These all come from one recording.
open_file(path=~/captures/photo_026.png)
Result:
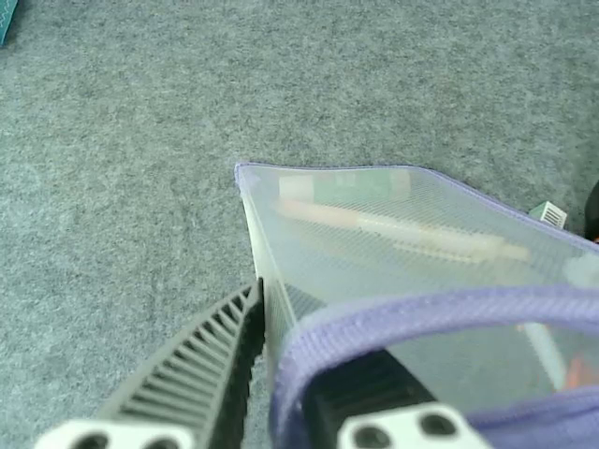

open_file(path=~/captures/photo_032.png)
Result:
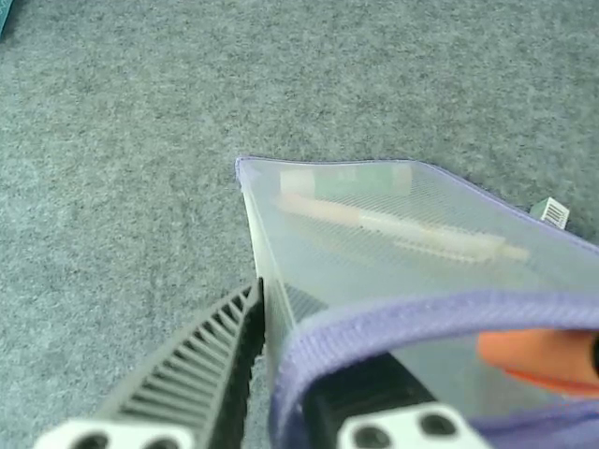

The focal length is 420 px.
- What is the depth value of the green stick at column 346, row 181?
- Approximately 266 millimetres
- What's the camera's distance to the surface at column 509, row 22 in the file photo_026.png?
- Approximately 330 millimetres
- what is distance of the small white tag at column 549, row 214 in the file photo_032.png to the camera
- Approximately 259 millimetres
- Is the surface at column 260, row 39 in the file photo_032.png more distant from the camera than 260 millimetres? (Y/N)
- Y
